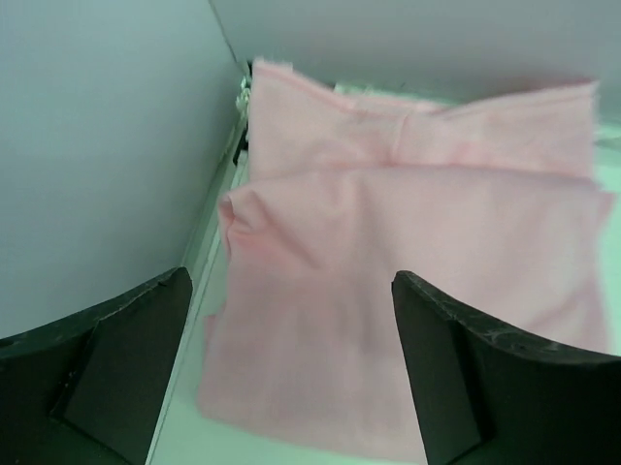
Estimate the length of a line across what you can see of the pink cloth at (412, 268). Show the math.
Real size ≈ 21.0 cm
Edge pixels: (228, 254), (598, 283)
Apparent size = √((598 - 228)² + (283 - 254)²) = 371 px
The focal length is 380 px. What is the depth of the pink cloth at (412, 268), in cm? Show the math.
Distance from the camera = focal length · real size / apparent size = 380 · 21.0 / 371 = 21.5 cm
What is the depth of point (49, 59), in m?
0.14
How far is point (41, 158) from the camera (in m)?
0.14
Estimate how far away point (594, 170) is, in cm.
22.1
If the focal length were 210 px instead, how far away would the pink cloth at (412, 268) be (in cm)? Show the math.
Distance from the camera = focal length · real size / apparent size = 210 · 21.0 / 371 = 11.9 cm
